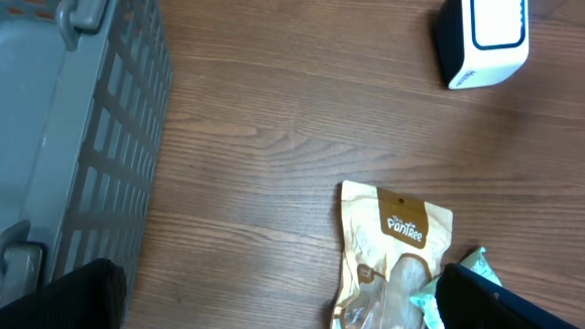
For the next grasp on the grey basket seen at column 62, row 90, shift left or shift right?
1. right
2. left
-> 2
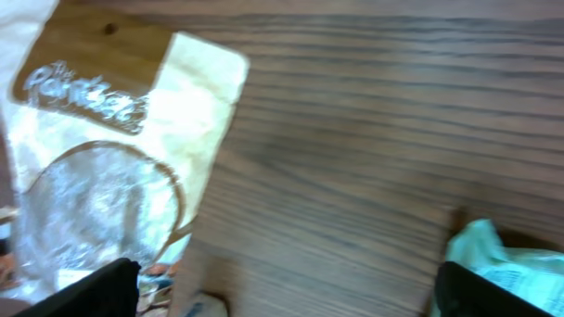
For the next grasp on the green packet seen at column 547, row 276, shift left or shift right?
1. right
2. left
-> 1
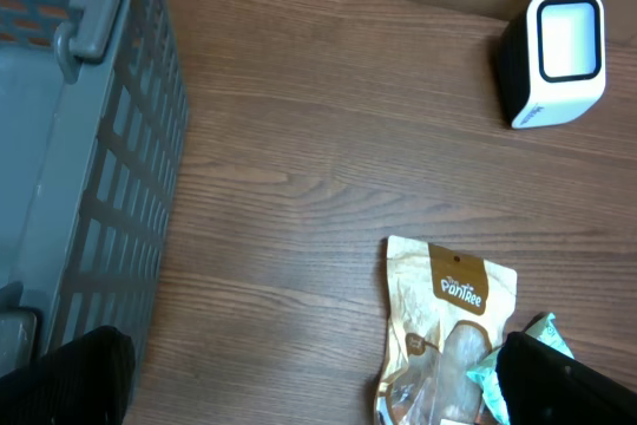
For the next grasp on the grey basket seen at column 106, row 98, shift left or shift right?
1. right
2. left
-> 2
